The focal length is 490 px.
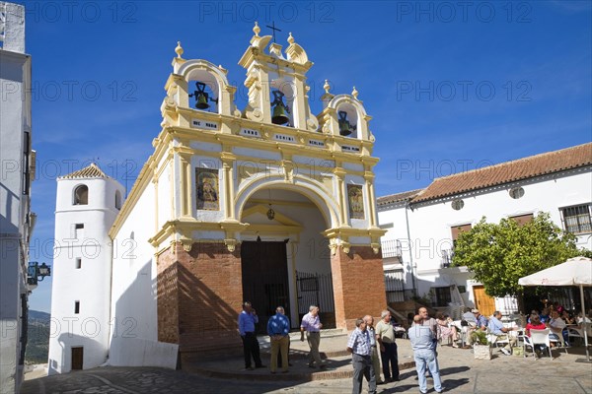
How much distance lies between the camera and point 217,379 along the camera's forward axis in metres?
10.8

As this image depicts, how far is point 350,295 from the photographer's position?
53.6 ft

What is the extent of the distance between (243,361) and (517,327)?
24.9 feet

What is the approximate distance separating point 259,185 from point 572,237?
12961 mm

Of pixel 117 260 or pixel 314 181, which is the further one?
pixel 117 260

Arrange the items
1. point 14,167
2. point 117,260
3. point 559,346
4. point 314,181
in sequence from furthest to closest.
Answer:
point 117,260, point 314,181, point 559,346, point 14,167

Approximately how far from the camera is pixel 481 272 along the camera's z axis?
18.6m

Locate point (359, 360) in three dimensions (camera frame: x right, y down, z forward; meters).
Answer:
(1.09, 2.80, 8.34)

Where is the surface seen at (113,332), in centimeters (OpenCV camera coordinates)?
(-905, 674, 2422)

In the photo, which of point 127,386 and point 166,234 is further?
point 166,234

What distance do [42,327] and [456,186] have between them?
26.8m

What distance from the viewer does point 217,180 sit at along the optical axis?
583 inches

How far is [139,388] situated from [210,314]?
335cm

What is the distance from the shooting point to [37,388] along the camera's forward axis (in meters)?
12.3

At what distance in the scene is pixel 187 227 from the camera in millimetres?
13750

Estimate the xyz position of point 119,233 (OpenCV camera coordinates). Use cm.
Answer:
(-901, 189, 2492)

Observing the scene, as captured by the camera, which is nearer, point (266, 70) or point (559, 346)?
point (559, 346)

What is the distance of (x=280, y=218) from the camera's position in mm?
18891

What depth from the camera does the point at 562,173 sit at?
881 inches

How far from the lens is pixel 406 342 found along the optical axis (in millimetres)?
15383

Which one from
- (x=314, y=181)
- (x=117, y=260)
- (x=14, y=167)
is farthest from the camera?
(x=117, y=260)

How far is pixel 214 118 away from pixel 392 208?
1584cm

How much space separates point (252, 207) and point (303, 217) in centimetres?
247
